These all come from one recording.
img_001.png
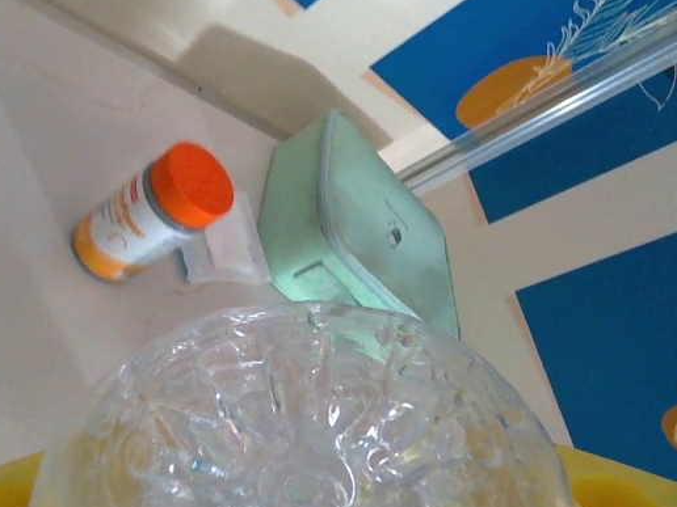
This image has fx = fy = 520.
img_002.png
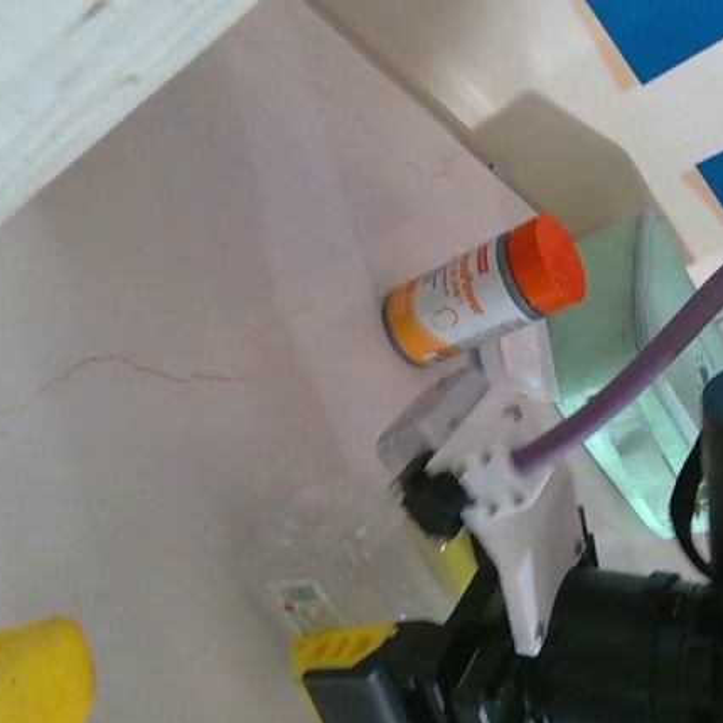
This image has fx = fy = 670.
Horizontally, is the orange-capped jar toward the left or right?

right

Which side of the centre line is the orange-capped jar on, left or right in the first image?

left

